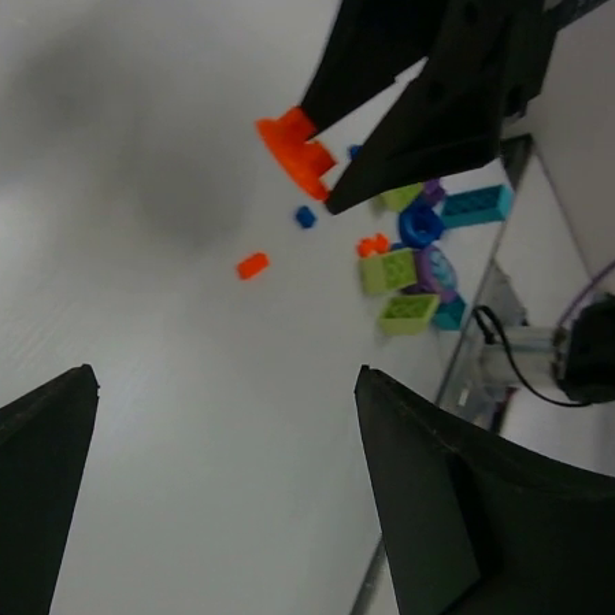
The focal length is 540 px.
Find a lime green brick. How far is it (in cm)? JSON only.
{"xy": [408, 314], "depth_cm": 46.8}
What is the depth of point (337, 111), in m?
0.277
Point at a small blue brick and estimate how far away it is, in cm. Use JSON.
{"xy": [486, 204], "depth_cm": 52.0}
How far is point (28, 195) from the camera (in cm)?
28.0
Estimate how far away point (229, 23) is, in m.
0.377
